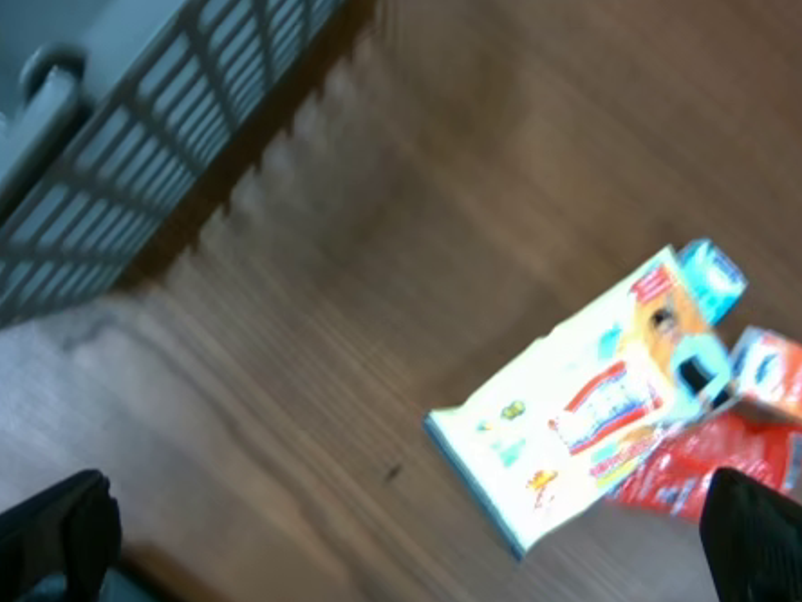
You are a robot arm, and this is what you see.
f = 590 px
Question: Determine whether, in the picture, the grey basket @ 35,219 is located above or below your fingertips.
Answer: above

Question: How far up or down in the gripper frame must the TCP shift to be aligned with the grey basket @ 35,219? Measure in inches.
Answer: 0.1 in up

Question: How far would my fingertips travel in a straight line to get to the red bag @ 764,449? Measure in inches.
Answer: approx. 17.5 in

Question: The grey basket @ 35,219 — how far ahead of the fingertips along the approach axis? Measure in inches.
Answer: approx. 5.2 in

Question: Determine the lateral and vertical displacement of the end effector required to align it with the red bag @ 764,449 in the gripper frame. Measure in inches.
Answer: 10.5 in right and 8.9 in down

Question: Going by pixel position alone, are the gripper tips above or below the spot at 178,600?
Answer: above

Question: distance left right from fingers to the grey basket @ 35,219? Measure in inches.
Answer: 5.4 in left

